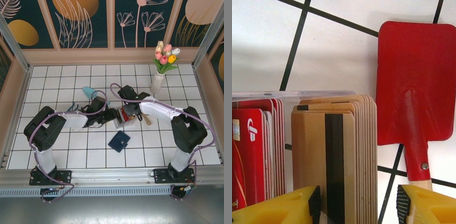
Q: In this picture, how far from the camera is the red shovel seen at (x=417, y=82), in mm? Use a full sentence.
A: Looking through the camera, the red shovel seen at (x=417, y=82) is about 155 mm away.
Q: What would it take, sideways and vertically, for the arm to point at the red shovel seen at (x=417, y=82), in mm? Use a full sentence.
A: For a straight-on approach to the red shovel seen at (x=417, y=82), shift the end effector 45 mm right and 29 mm up.
